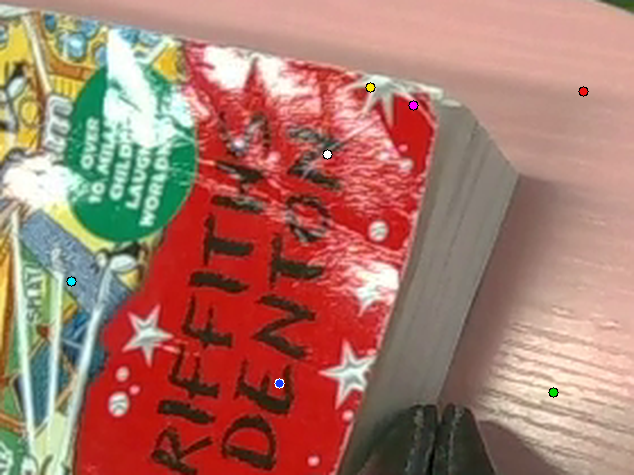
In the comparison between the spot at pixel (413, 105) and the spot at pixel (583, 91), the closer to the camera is the spot at pixel (413, 105).
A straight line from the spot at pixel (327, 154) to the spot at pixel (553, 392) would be 54 mm long.
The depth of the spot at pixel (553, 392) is 145 mm.
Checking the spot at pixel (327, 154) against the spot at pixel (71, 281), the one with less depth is the spot at pixel (327, 154).
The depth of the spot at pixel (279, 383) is 139 mm.
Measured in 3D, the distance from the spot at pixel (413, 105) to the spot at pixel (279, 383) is 47 mm.
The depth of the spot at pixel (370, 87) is 140 mm.
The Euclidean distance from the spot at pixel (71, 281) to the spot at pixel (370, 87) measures 65 mm.
